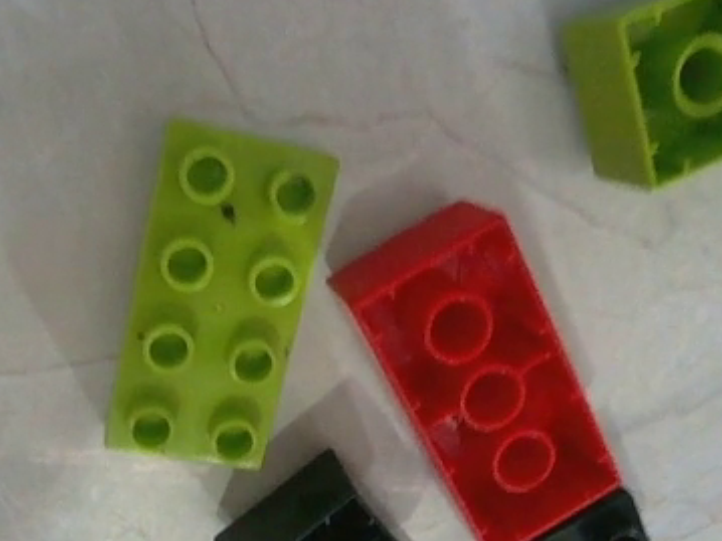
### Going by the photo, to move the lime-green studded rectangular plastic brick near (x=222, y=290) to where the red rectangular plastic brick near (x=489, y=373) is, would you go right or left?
Right

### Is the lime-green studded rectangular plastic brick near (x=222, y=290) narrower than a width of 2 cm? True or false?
False

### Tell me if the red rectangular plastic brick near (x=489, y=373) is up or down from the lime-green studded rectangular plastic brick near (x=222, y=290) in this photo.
Down

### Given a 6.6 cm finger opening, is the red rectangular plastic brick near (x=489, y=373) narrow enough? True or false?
True

